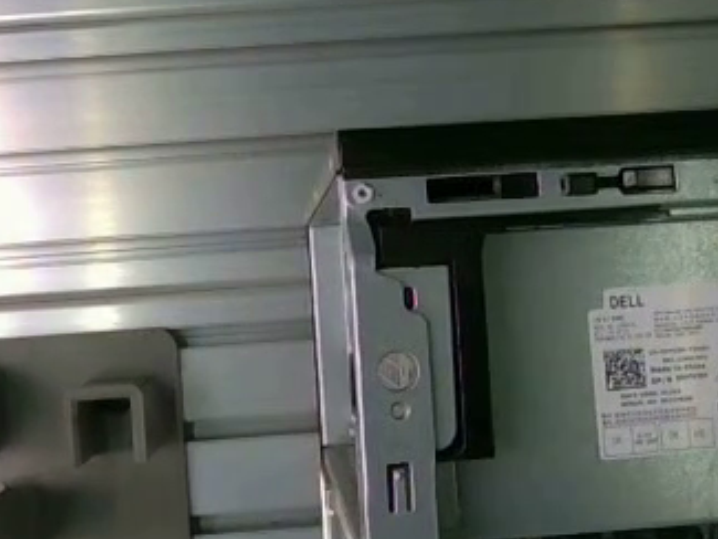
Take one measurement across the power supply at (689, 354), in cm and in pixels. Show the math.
Real size ≈ 7.7 cm
Opposite edges: (677, 213), (703, 519)
Apparent size = √((703 - 677)² + (519 - 213)²) = 307 px
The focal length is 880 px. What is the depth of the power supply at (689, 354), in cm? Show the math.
Distance = focal length · real size / apparent size = 880 · 7.7 / 307 = 22.1 cm
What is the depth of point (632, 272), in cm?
21.8
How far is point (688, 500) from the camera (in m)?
0.217
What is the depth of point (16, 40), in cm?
37.6
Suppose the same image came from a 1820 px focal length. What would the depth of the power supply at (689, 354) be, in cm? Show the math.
Distance = focal length · real size / apparent size = 1820 · 7.7 / 307 = 45.6 cm
